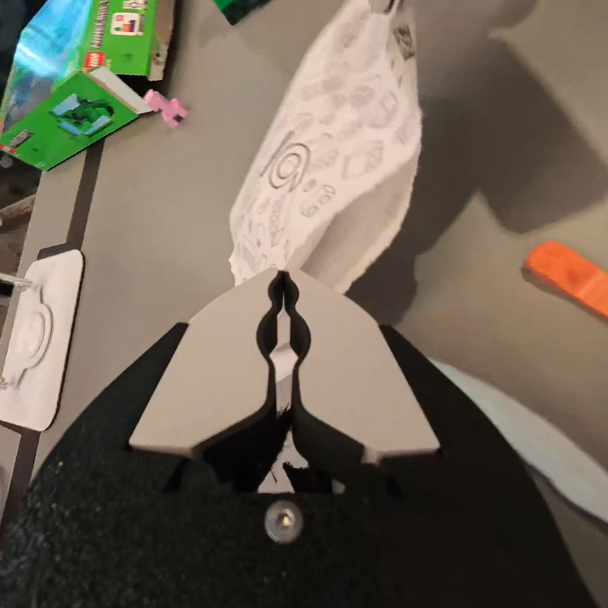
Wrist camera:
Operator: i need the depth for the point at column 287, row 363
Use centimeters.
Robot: 23.1 cm.
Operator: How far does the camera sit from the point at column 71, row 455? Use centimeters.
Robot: 6.0 cm.
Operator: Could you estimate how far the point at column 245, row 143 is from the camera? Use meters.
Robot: 0.295 m.
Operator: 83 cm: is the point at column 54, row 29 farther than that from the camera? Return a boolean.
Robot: False
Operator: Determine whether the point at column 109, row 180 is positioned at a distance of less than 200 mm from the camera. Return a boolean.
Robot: False
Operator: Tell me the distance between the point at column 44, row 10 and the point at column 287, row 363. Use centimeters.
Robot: 64.2 cm.
